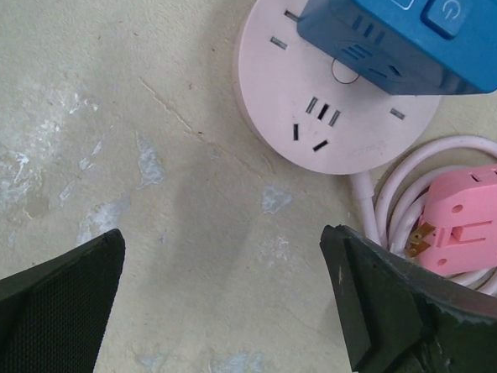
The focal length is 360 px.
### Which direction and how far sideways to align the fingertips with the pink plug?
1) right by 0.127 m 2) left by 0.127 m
1) right by 0.127 m

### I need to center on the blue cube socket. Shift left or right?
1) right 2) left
1) right

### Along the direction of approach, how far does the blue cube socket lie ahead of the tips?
0.022 m

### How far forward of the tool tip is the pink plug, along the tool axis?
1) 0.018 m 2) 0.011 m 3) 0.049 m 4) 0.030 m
4) 0.030 m

